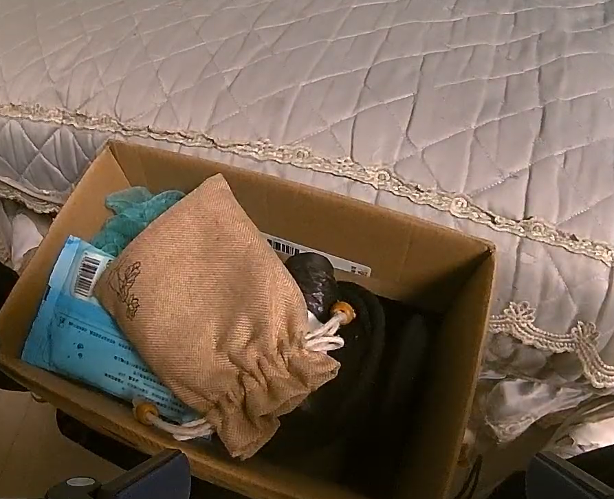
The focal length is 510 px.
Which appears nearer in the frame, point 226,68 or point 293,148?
point 293,148

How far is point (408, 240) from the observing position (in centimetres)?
29.6

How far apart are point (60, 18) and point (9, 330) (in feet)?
1.143

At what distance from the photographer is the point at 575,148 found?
34.6cm

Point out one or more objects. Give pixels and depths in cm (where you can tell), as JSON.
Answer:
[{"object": "teal mesh sponge", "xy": [135, 212]}, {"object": "grey quilted bed", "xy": [355, 40], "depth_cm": 41.0}, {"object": "tan drawstring pouch", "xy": [214, 317], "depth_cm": 24.8}, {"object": "cardboard box", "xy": [467, 356], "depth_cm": 25.2}]

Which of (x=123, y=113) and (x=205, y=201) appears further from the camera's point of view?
(x=123, y=113)

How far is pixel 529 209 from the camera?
0.333 metres

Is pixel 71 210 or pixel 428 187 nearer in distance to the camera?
pixel 71 210

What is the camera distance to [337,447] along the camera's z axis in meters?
0.274

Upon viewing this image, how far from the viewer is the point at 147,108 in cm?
38.2

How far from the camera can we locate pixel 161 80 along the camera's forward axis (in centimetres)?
39.0

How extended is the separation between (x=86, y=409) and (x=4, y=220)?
52.1 centimetres

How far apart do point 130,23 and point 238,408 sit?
0.379 metres

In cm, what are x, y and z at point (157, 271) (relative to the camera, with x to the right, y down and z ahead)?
(-7.7, 1.0, 26.0)

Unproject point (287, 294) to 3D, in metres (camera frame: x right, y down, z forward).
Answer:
(-0.010, 0.021, 0.246)

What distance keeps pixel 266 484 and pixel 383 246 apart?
15.5cm

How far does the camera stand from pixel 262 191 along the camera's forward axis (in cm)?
31.4

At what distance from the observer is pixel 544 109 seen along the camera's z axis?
36.7 centimetres
